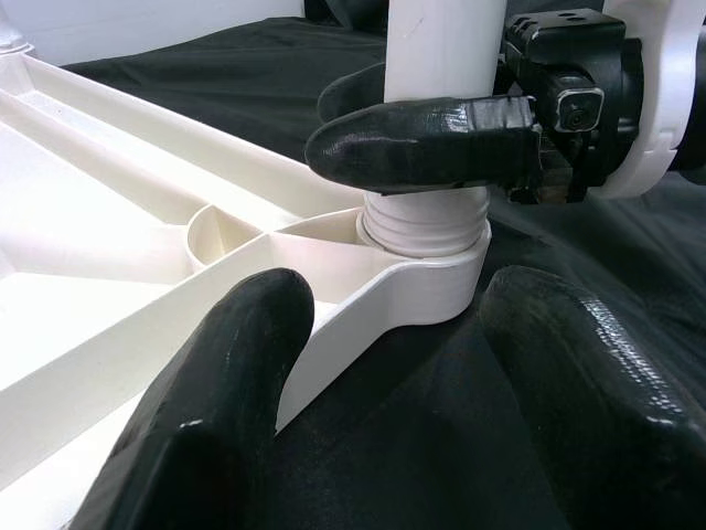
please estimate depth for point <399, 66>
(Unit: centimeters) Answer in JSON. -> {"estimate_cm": 12.4}
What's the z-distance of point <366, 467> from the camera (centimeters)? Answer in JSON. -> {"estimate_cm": 12.8}
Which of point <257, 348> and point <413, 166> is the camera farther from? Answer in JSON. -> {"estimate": "point <413, 166>"}
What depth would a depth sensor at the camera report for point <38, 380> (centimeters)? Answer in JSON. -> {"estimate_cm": 10.4}
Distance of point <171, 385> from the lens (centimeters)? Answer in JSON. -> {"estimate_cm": 6.0}
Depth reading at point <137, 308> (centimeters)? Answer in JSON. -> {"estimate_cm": 11.8}
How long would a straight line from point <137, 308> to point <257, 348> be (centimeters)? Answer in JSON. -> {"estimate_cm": 6.4}
